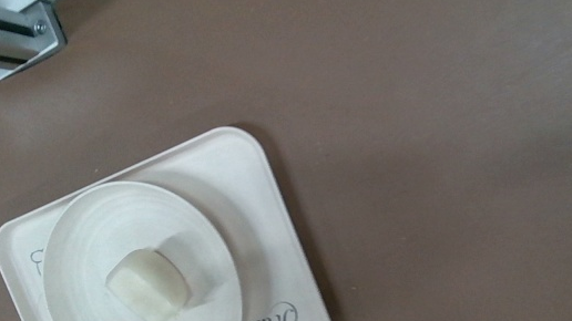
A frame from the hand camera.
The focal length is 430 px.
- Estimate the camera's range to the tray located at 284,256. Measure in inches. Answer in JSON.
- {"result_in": 14}
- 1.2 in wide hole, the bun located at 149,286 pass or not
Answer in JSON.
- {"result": false}
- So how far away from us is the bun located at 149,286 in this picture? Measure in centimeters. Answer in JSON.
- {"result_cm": 35}
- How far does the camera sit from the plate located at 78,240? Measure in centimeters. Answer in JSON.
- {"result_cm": 39}
